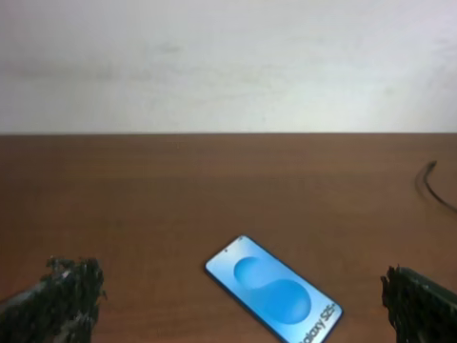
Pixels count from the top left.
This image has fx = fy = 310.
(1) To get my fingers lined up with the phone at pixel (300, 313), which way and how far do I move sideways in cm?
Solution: 5.6 to the right
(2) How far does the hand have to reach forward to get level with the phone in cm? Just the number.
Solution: 16.5
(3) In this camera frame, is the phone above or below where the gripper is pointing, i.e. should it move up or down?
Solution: down
